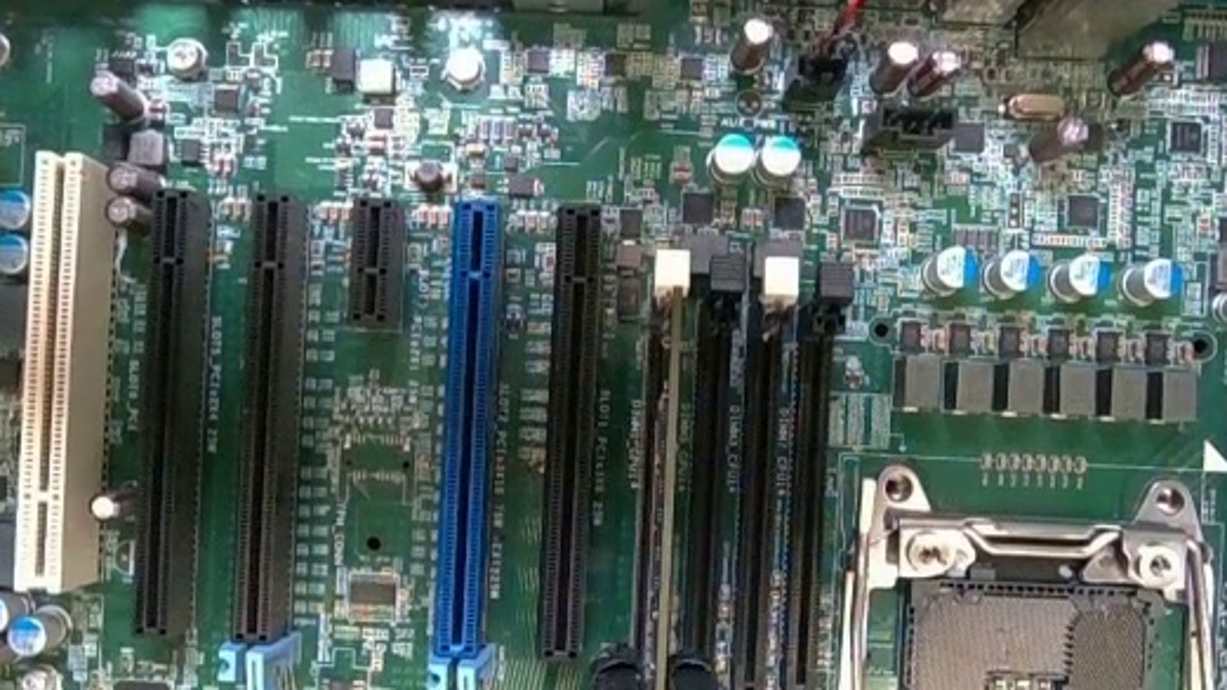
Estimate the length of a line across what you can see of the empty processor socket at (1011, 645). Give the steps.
Actual size ≈ 7.2 cm
Endpoints: (838, 629), (1183, 662)
Size in the image = √((1183 − 838)² + (662 − 629)²) = 347 px
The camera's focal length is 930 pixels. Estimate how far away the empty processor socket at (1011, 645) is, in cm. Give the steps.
Distance = focal length × actual size / size in the image = 930 × 7.2 / 347 = 19.3 cm
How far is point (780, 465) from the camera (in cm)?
19.0
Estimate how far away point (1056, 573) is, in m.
0.190
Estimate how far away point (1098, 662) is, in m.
0.189
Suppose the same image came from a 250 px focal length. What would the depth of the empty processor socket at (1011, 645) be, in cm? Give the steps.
Distance = focal length × actual size / size in the image = 250 × 7.2 / 347 = 5.2 cm
